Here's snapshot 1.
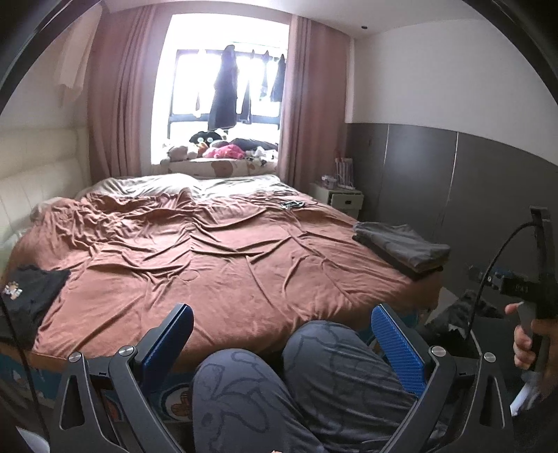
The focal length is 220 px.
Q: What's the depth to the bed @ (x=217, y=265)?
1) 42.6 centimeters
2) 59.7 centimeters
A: 2) 59.7 centimeters
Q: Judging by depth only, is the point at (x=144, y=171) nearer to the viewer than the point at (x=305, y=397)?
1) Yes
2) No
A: 2) No
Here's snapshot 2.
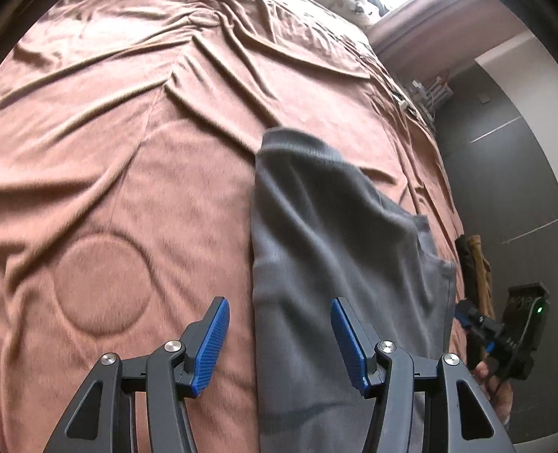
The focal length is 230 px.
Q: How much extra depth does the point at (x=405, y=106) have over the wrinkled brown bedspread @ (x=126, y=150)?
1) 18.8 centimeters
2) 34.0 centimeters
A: 2) 34.0 centimeters
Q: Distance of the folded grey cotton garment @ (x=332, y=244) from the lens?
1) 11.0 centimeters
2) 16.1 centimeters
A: 2) 16.1 centimeters
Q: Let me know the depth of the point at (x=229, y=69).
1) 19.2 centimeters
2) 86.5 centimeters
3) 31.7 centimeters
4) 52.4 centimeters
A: 1) 19.2 centimeters
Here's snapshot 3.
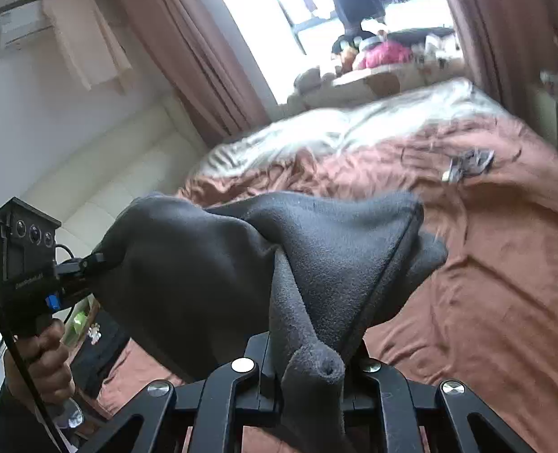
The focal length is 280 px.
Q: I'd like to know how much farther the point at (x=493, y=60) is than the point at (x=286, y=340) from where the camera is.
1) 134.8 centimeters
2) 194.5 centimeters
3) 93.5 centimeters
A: 3) 93.5 centimeters
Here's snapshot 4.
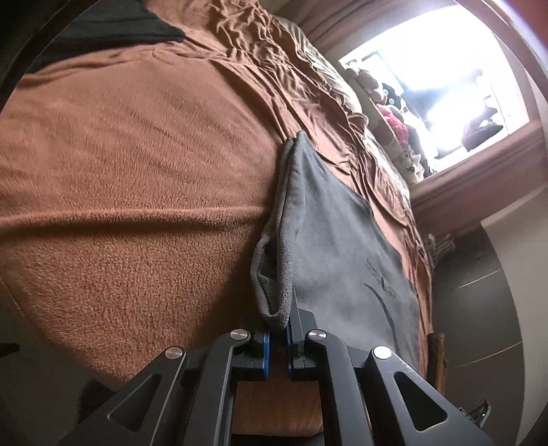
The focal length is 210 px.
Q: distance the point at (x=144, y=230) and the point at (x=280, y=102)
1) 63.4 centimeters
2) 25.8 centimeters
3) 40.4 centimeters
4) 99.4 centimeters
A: 3) 40.4 centimeters
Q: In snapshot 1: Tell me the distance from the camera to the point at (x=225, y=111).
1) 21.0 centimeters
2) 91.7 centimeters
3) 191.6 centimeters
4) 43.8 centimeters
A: 3) 191.6 centimeters
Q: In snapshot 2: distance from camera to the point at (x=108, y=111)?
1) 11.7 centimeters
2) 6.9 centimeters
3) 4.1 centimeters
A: 1) 11.7 centimeters
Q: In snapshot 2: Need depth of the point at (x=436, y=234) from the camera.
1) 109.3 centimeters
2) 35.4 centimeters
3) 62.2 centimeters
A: 2) 35.4 centimeters
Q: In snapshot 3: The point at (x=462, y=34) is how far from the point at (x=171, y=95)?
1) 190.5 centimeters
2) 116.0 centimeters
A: 1) 190.5 centimeters
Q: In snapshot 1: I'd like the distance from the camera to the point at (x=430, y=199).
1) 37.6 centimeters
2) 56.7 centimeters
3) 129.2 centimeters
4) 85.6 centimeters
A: 3) 129.2 centimeters
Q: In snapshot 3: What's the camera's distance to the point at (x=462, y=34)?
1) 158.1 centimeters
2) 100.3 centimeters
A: 2) 100.3 centimeters
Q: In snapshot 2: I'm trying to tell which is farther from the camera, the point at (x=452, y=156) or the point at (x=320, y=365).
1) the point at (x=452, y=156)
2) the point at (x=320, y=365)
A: 1) the point at (x=452, y=156)
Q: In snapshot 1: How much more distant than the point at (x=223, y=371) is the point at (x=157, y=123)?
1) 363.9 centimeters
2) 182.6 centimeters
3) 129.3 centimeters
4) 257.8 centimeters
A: 3) 129.3 centimeters
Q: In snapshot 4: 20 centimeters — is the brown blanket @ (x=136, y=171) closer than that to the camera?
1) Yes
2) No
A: 1) Yes
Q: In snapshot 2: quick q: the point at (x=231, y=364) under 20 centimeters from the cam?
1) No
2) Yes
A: 2) Yes
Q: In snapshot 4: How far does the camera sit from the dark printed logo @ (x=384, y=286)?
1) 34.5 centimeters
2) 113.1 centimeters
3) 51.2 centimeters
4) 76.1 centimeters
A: 1) 34.5 centimeters
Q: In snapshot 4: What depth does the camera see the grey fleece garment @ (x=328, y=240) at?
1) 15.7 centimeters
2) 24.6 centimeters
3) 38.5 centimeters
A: 2) 24.6 centimeters
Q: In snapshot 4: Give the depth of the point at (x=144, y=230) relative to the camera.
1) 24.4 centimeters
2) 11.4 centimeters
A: 2) 11.4 centimeters
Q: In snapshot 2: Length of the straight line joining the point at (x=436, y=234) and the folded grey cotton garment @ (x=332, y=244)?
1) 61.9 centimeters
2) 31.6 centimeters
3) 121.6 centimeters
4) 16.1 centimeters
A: 2) 31.6 centimeters
